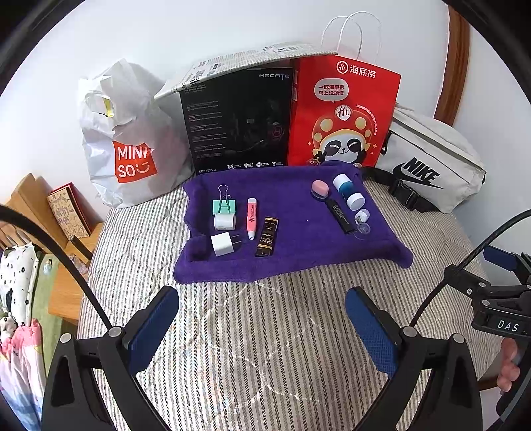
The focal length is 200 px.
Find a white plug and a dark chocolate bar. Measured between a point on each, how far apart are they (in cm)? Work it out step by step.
White plug: at (223, 243), depth ≈ 29.8 cm
Dark chocolate bar: at (267, 236), depth ≈ 32.2 cm
Gap in the image plane ≈ 6.7 cm
Depth gap = 32.2 - 29.8 = 2.4 cm
Total distance = √(gap in the image plane² + depth gap²) = √(6.7² + 2.4²) = 7.1 cm
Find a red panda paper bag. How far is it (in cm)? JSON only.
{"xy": [342, 115], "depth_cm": 34.1}
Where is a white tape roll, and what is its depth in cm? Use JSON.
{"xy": [224, 221], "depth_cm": 32.4}
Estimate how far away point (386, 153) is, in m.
0.410
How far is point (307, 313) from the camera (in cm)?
26.0
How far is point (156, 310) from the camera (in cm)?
8.2
